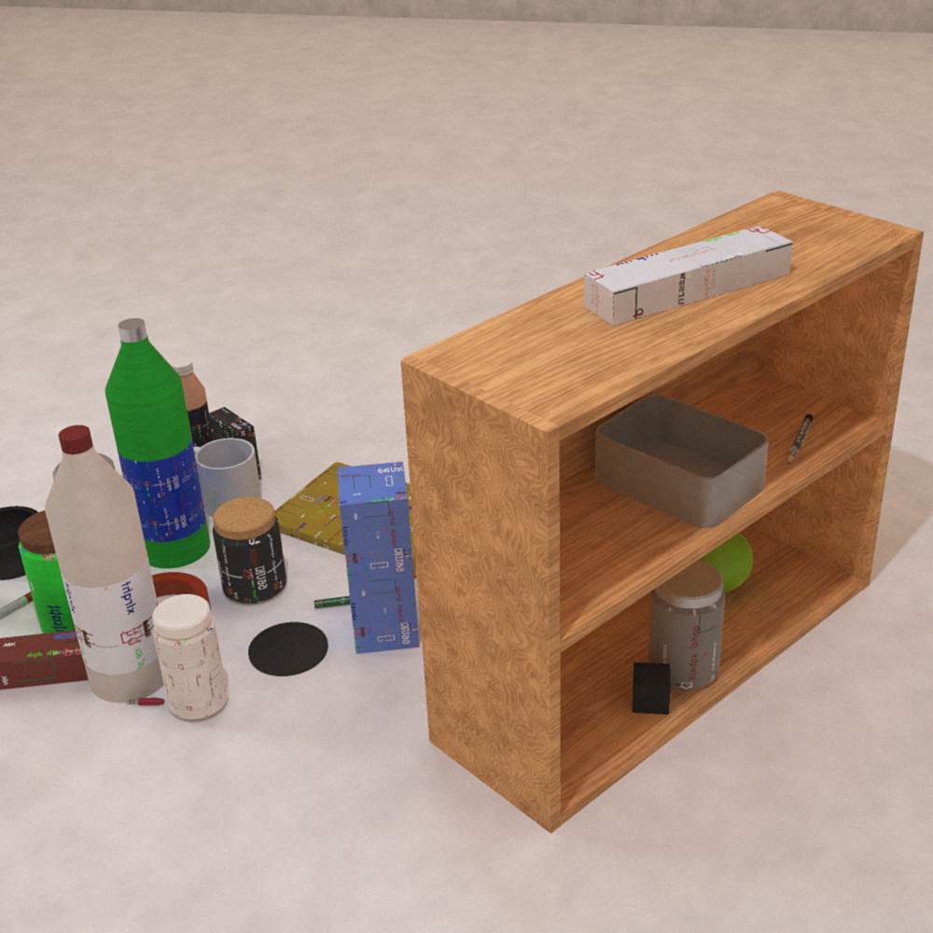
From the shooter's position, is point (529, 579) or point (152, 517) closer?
point (529, 579)

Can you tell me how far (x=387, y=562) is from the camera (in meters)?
1.394

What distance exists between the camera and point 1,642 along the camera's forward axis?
4.717 ft

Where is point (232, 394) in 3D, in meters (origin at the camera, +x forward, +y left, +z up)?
(1.978, 0.353, 0.109)

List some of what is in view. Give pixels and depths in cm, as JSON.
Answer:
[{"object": "bottle", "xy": [104, 570], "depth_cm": 131.2}, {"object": "jar", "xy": [189, 657], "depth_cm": 132.6}]

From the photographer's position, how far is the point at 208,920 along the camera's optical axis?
115.8cm

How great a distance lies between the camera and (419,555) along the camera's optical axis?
3.953 ft

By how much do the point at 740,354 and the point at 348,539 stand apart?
0.485 m

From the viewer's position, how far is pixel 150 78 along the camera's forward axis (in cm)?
347.4

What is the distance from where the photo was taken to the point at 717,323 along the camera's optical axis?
3.735 feet

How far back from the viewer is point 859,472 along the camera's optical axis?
145.1 cm

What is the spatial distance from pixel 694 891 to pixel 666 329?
0.498 m

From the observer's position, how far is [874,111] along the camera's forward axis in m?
2.995

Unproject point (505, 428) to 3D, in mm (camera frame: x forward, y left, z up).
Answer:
(1031, -30, 30)

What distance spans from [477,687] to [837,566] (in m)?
0.532

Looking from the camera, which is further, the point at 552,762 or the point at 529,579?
the point at 552,762

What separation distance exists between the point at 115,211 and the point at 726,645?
1733mm

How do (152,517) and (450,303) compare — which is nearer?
(152,517)
